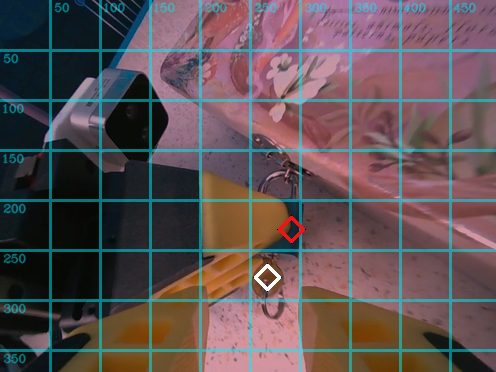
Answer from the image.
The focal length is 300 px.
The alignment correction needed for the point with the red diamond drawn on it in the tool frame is 1.6cm to the right and 0.1cm up.
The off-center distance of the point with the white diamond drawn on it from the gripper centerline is 0.6cm to the right.
